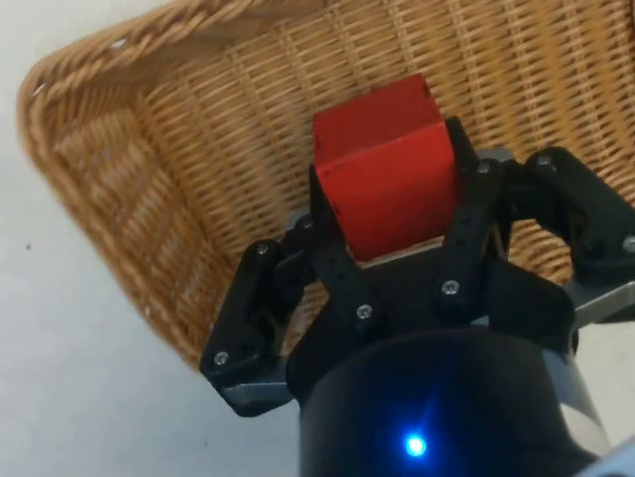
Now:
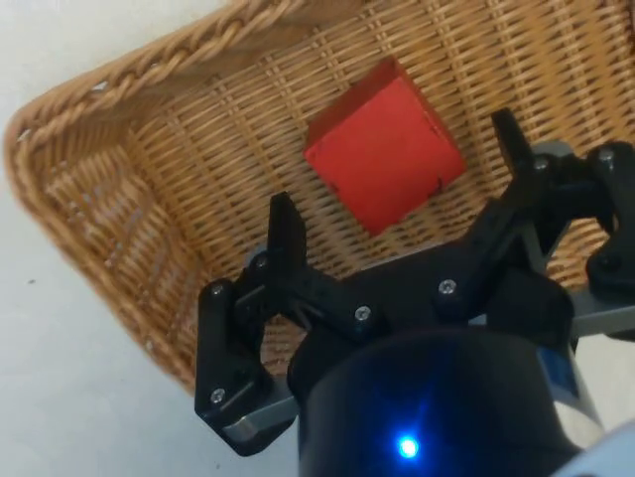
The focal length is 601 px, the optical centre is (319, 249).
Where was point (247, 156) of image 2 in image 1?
[254, 125]
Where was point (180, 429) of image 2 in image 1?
[169, 401]
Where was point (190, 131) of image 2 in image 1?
[199, 97]
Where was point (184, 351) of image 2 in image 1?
[182, 319]
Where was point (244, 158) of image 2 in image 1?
[252, 127]
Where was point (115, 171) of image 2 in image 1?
[123, 134]
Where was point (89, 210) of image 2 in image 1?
[97, 171]
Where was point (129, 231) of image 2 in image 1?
[134, 195]
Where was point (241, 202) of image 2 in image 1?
[246, 172]
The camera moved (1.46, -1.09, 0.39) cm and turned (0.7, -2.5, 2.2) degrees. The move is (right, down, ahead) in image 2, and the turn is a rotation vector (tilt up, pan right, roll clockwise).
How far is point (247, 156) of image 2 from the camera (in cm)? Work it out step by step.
Same point in image 1: (254, 125)
Lens distortion: small
With the camera's turn undone = (254, 125) rotated by (-0.7, 2.5, -2.2) degrees = (276, 135)
Parallax in x = 276 - 247 = 29 px
Pixels from centre = 276 - 319 = -43 px
Depth = (focal length * move right - pixels from centre * move ahead) / parallax = (601 * 1.46 - (-43) * 0.39) / 29 = (877.46 - (-16.77)) / 29 = 894.23 / 29 = 30.8 cm
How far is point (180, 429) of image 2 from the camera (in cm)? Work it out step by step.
Same point in image 1: (169, 401)
Lens distortion: small
With the camera's turn undone = (169, 401) rotated by (-0.7, 2.5, -2.2) degrees = (202, 412)
Parallax in x = 202 - 180 = 22 px
Pixels from centre = 202 - 319 = -117 px
Depth = (focal length * move right - pixels from centre * move ahead) / parallax = (601 * 1.46 - (-117) * 0.39) / 22 = (877.46 - (-45.63)) / 22 = 923.09 / 22 = 42.0 cm
